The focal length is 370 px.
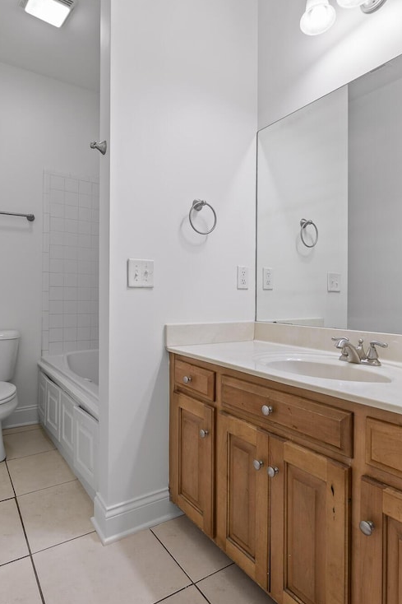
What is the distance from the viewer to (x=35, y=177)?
109 inches

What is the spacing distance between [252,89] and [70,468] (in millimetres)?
2290

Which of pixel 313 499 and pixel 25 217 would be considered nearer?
pixel 313 499

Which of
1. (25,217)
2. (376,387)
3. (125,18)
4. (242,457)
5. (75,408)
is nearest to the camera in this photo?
(376,387)

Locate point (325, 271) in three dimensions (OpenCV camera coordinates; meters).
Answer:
(0.55, -0.14, 1.66)

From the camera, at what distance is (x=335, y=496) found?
908 millimetres

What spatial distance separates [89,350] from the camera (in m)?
2.97

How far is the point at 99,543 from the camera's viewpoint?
1486mm

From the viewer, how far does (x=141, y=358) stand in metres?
1.57

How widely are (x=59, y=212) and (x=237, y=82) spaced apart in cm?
169

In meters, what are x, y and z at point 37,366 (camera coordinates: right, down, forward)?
(-1.23, 0.48, 2.77)

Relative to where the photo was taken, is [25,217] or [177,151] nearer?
[177,151]

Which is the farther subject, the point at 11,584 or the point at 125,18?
the point at 125,18

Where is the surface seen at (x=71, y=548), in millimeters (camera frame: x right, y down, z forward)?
(-508, 959, 1451)

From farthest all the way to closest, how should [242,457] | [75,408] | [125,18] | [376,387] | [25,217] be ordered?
[25,217] > [75,408] > [125,18] > [242,457] > [376,387]

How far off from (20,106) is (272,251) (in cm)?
221

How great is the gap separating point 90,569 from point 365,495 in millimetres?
1055

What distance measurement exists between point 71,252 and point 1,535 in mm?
1979

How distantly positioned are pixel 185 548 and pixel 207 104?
76.1 inches

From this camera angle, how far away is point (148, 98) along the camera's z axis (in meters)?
1.57

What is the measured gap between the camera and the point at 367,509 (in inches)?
33.2

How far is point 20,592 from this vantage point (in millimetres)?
1234

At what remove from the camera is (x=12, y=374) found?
2571 mm
